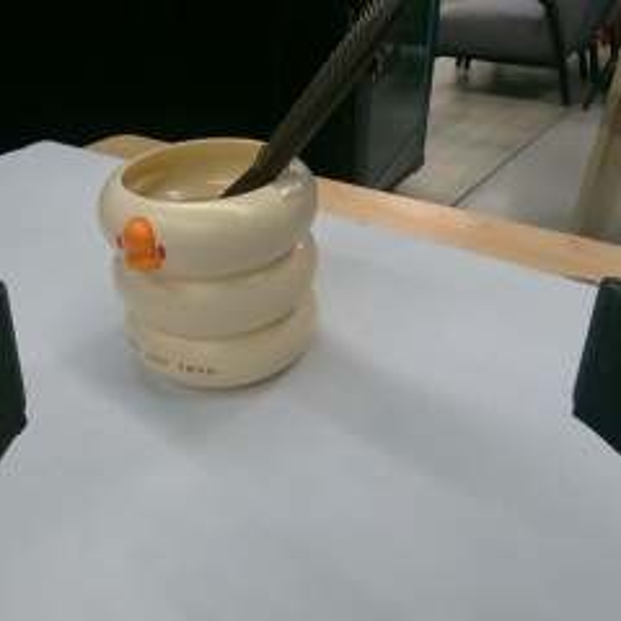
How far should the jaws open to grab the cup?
Somewhere near 4 inches.
